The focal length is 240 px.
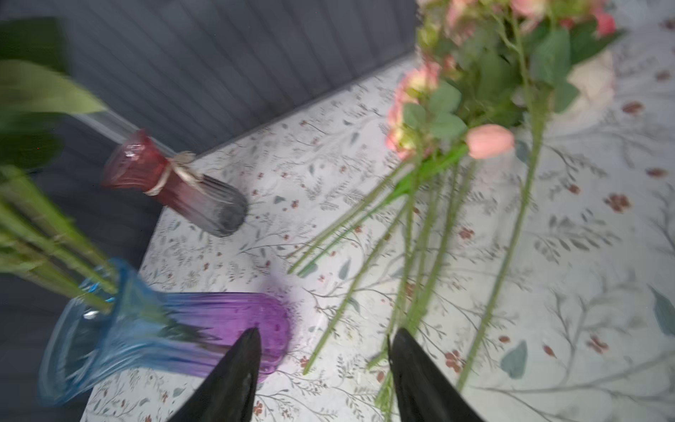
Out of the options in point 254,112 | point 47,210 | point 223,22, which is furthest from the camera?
point 254,112

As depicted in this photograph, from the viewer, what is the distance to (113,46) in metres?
0.478

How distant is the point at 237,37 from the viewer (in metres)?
0.463

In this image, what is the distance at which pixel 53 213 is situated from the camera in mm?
157

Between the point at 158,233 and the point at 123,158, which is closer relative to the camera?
the point at 123,158

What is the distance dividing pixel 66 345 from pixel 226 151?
1.742 ft

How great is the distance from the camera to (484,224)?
0.283m

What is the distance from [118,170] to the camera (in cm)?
33.5

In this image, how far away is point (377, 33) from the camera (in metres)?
0.456

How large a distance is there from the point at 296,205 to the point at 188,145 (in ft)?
1.775

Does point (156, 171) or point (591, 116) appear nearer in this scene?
point (591, 116)

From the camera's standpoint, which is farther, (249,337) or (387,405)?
(387,405)

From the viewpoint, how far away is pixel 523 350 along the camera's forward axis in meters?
0.228

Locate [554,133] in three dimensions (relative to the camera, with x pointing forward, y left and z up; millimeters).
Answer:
(287, -249, 84)

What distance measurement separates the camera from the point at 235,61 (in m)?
0.505

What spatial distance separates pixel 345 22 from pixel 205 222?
0.436 m

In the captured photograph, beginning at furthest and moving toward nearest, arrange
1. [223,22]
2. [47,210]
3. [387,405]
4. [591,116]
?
1. [223,22]
2. [591,116]
3. [387,405]
4. [47,210]

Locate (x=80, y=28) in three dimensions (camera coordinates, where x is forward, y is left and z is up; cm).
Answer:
(44.7, 52.0, 34.6)

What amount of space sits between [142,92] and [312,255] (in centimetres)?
60.7

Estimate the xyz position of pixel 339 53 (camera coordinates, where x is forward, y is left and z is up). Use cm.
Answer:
(48.8, -0.2, 30.6)

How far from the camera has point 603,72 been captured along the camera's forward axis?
250 millimetres

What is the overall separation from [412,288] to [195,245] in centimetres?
48.7

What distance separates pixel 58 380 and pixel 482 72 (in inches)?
19.07
